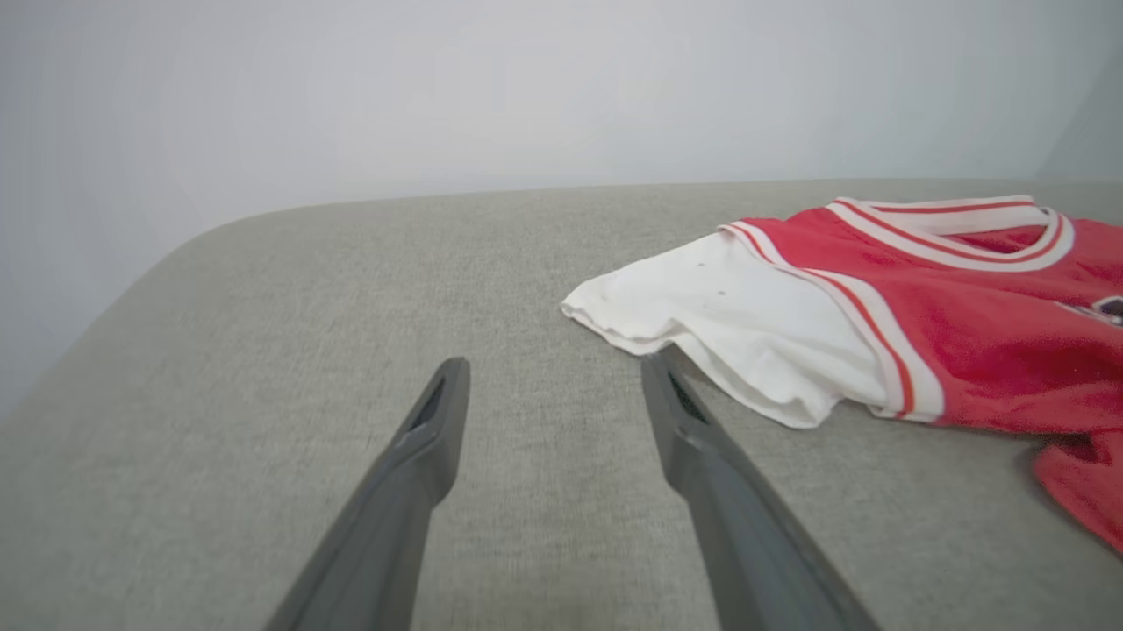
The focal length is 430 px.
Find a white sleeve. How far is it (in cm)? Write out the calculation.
Location: (699, 299)
Endpoints: (624, 268), (883, 388)
Apparent size = √((883 - 624)² + (388 - 268)²) = 285 px
Actual size ≈ 13.4 cm
Depth = focal length · actual size / apparent size = 430 · 13.4 / 285 = 20.2 cm
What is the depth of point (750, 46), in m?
0.447
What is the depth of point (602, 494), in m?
0.162
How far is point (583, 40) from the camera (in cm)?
42.9
